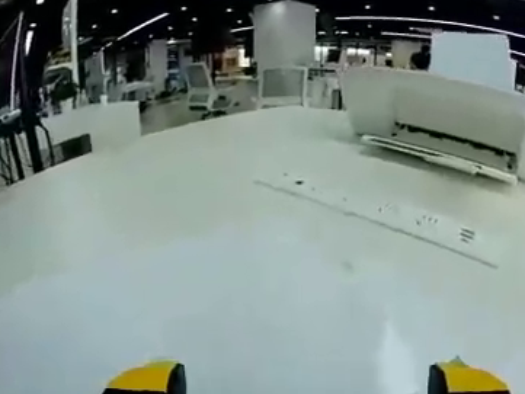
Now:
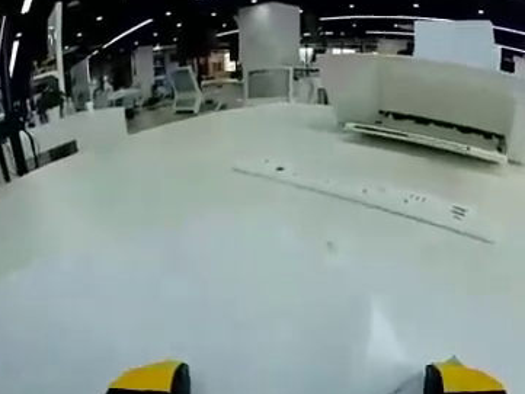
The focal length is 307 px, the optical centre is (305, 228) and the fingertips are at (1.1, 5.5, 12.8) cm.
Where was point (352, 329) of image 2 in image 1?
[366, 347]
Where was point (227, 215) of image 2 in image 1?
[246, 232]
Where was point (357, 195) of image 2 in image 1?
[372, 214]
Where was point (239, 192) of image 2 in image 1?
[255, 205]
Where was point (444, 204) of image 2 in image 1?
[454, 226]
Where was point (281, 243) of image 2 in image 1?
[299, 262]
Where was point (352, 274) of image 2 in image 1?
[365, 293]
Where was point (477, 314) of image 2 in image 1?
[479, 338]
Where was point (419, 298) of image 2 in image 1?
[427, 321]
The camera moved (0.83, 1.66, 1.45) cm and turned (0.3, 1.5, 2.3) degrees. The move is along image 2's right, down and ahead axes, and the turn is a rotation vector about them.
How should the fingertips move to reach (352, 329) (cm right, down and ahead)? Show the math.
In image 1: (366, 347)
Lens distortion: too large to triangulate
Depth ≈ 14.6 cm
Right of the camera ≈ 2.4 cm
Down from the camera ≈ 5.0 cm
Offset = (right, down, depth) - fingertips = (2.4, 5.0, 14.6) - (1.1, 5.5, 12.8) = (1.3, -0.5, 1.8) cm
Between the fingers? no
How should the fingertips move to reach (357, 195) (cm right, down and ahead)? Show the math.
In image 1: (372, 214)
Lens distortion: small
Without the rotation = (372, 214) rotated by (-0.3, -1.5, -2.3) degrees = (363, 213)
Parallax in y = 213 - 195 = 18 px
Pixels from centre = 213 - 228 = -15 px
Depth = (focal length · move down - pixels from centre · move ahead) / parallax = (307 · 1.66 - (-15) · 1.45) / 18 = (509.62 - (-21.75)) / 18 = 531.37 / 18 = 29.5 cm
Right of the camera = (x - centre x) · depth / focal length = (357 - 305) · 29.5 / 307 = 5.0 cm
Down from the camera = (y - centre y) · depth / focal length = (195 - 228) · 29.5 / 307 = -3.2 cm
Offset = (right, down, depth) - fingertips = (5.0, -3.2, 29.5) - (1.1, 5.5, 12.8) = (3.9, -8.7, 16.7) cm
Between the fingers? no
